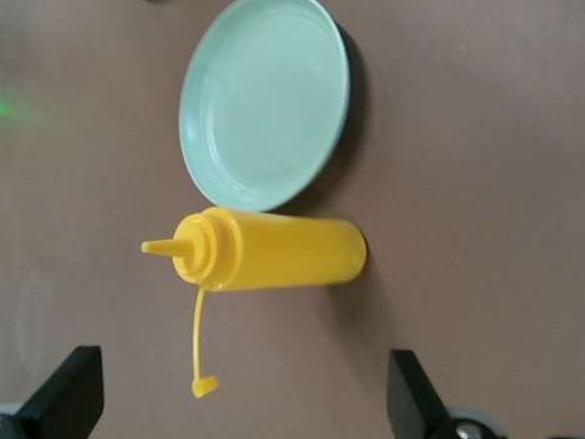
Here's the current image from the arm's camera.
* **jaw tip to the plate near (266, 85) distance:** 0.316 m.
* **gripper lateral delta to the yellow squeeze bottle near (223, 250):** 0.018 m to the left.
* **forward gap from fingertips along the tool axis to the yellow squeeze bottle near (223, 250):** 0.084 m.
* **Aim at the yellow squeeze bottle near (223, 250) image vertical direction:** Up.
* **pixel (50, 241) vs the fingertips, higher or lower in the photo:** Higher.
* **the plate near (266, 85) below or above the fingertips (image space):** Above.
